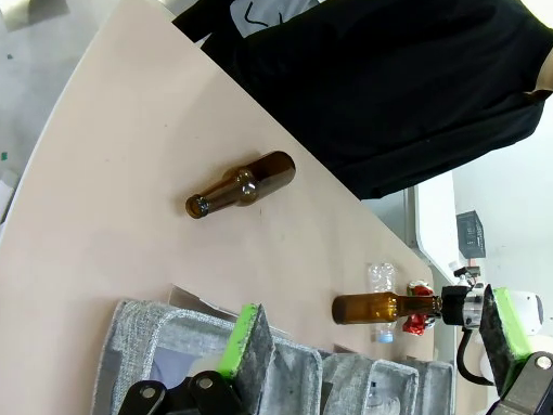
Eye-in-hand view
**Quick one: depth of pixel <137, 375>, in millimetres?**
Around 287 mm

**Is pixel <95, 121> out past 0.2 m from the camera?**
Yes

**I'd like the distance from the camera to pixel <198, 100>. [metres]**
Around 0.511 m

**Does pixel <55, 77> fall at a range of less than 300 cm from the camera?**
Yes

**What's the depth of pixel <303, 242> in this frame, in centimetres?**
Around 65.2 cm

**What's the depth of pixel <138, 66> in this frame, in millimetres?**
Around 432 mm

